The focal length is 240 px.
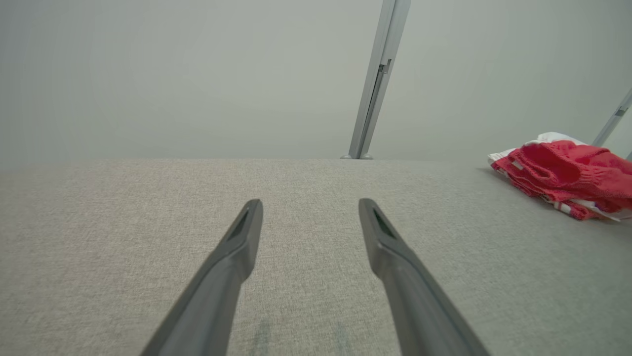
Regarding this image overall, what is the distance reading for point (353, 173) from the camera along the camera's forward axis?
13.07 inches

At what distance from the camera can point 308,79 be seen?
548 mm

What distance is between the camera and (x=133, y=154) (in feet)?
1.766

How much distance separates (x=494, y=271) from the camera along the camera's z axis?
20.2 cm

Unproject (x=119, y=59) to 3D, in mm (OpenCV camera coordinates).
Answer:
(-357, -209, 434)

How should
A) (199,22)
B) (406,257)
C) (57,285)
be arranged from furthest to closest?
(199,22) > (57,285) > (406,257)

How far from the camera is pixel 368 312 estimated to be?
159 mm

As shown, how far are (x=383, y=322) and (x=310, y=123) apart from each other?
50.4cm

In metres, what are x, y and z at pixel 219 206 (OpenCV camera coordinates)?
(-0.092, 0.033, 0.239)

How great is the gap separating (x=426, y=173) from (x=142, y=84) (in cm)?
54.3

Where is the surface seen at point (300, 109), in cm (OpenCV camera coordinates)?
(-3.2, -15.2, 57.9)

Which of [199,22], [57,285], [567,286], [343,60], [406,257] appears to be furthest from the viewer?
[343,60]

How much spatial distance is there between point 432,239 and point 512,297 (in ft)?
0.232

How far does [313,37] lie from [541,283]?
1.719 ft

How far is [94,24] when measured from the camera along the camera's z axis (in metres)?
0.395

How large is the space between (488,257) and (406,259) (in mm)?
201

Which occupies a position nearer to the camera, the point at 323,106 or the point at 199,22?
the point at 199,22

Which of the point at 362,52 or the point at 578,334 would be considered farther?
the point at 362,52

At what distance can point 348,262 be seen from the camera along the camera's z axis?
192mm

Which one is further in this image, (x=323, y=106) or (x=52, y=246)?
(x=323, y=106)

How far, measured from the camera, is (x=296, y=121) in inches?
23.34

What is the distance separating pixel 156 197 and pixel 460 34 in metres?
0.720

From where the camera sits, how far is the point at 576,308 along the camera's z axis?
179 mm
